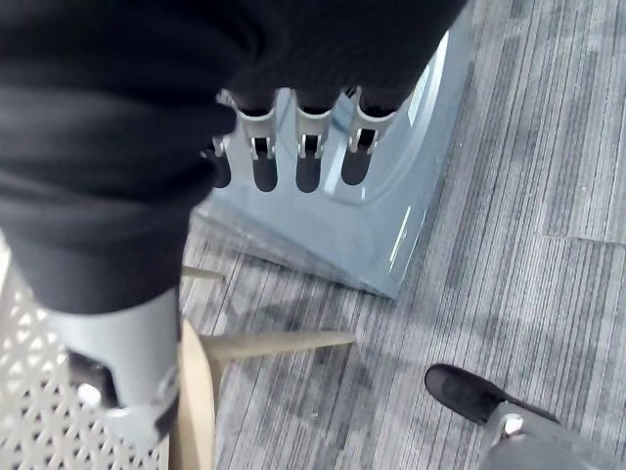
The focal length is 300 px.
distance from camera to the point at 513,110? Tell me briefly.
Answer:
About 54 cm from the camera.
distance from camera to the point at 322,246? Tell me briefly.
Answer:
About 29 cm from the camera.
distance from camera to the point at 85,369? Tell me briefly.
Answer:
About 7 cm from the camera.
